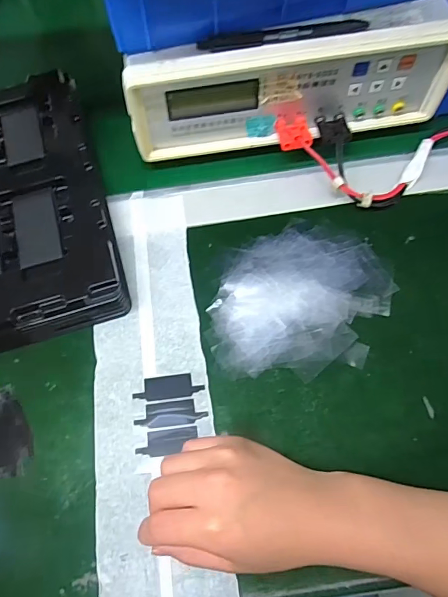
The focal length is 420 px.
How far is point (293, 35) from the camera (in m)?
0.334
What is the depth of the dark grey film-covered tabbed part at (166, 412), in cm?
32.8
